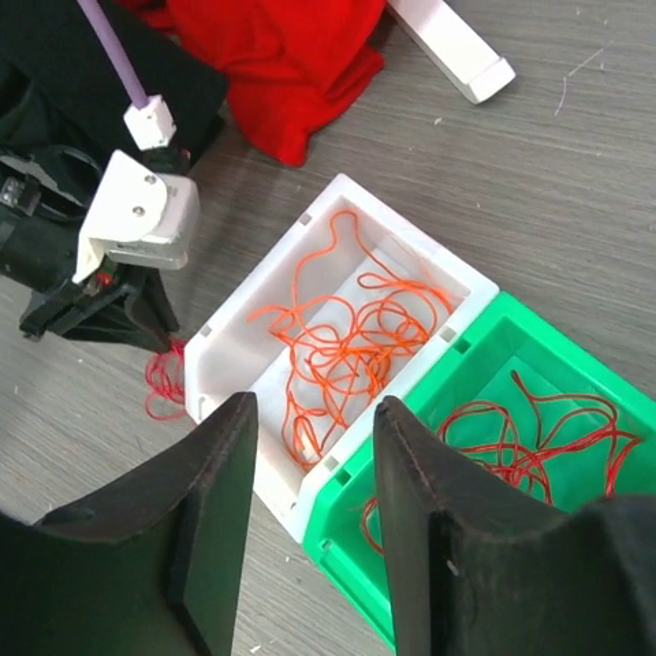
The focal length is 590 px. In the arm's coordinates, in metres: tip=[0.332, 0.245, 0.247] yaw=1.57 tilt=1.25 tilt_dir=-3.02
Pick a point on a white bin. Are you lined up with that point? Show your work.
White bin: pixel (235, 356)
Going straight down, the gripper lands at: (452, 489)
Offset right in the image ≈ -0.123 m
Offset up in the image ≈ 0.084 m
Image right, in the arm's axes = (cos(yaw), sin(yaw)) = (cos(1.57), sin(1.57)) = (0.001, 1.000)
Image up, in the arm's axes = (-sin(yaw), cos(yaw)) = (-1.000, 0.001)
Move = offset right · image right + offset up · image up = -0.123 · (0.001, 1.000) + 0.084 · (-1.000, 0.001) = (-0.084, -0.123) m
New position = tip + move = (0.332, 0.245) + (-0.084, -0.123) = (0.248, 0.122) m
Distance to move = √((-0.084)² + (-0.123)²) = 0.149 m
Lined up (within 0.02 m)? 0.149 ≥ 0.02, so no
